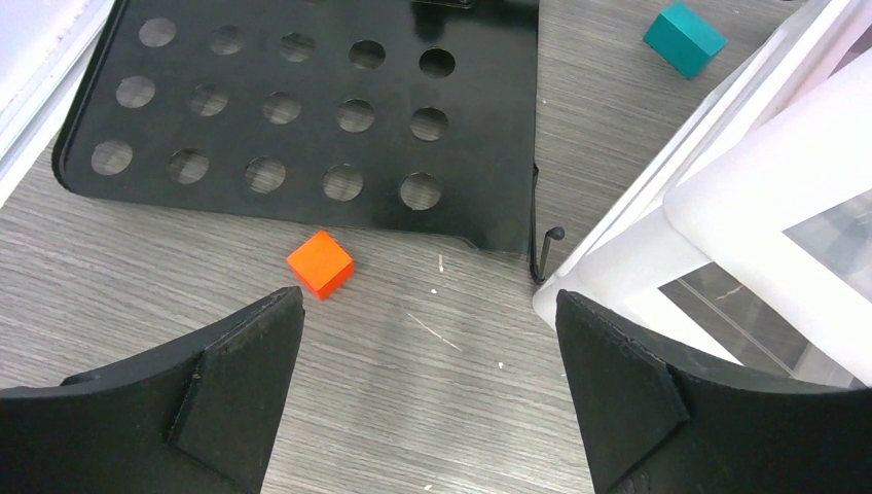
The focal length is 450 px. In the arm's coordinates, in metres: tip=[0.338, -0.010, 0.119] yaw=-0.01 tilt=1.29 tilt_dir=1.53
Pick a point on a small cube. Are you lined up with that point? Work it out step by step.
Small cube: at (319, 261)
Spot straight below the gripper: (405, 357)
Error right in the picture ≈ -0.048 m
Error up in the picture ≈ 0.044 m
Picture right, in the arm's axes = (cos(yaw), sin(yaw)) = (cos(-0.01), sin(-0.01)) = (1.000, -0.010)
Picture up, in the arm's axes = (-sin(yaw), cos(yaw)) = (0.010, 1.000)
Move = error right * picture right + error up * picture up = -0.048 * (1.000, -0.010) + 0.044 * (0.010, 1.000) = (-0.048, 0.044) m
New position = tip + move = (0.338, -0.010) + (-0.048, 0.044) = (0.290, 0.034) m
Distance to move = sqrt((-0.048)^2 + 0.044^2) = 0.065 m
Lined up (within 0.02 m)? 0.065 >= 0.02, so no
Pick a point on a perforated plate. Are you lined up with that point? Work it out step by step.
Perforated plate: at (219, 124)
Spot straight below the gripper: (405, 357)
Error right in the picture ≈ -0.119 m
Error up in the picture ≈ 0.135 m
Picture right, in the arm's axes = (cos(yaw), sin(yaw)) = (cos(-0.01), sin(-0.01)) = (1.000, -0.010)
Picture up, in the arm's axes = (-sin(yaw), cos(yaw)) = (0.010, 1.000)
Move = error right * picture right + error up * picture up = -0.119 * (1.000, -0.010) + 0.135 * (0.010, 1.000) = (-0.118, 0.136) m
New position = tip + move = (0.338, -0.010) + (-0.118, 0.136) = (0.220, 0.126) m
Distance to move = sqrt((-0.118)^2 + 0.136^2) = 0.180 m
Lined up (within 0.02 m)? 0.180 >= 0.02, so no
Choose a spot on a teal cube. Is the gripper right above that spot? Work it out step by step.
Teal cube: at (682, 38)
Spot straight below the gripper: (405, 357)
Error right in the picture ≈ 0.192 m
Error up in the picture ≈ 0.228 m
Picture right, in the arm's axes = (cos(yaw), sin(yaw)) = (cos(-0.01), sin(-0.01)) = (1.000, -0.010)
Picture up, in the arm's axes = (-sin(yaw), cos(yaw)) = (0.010, 1.000)
Move = error right * picture right + error up * picture up = 0.192 * (1.000, -0.010) + 0.228 * (0.010, 1.000) = (0.194, 0.226) m
New position = tip + move = (0.338, -0.010) + (0.194, 0.226) = (0.532, 0.216) m
Distance to move = sqrt(0.194^2 + 0.226^2) = 0.298 m
Lined up (within 0.02 m)? 0.298 >= 0.02, so no
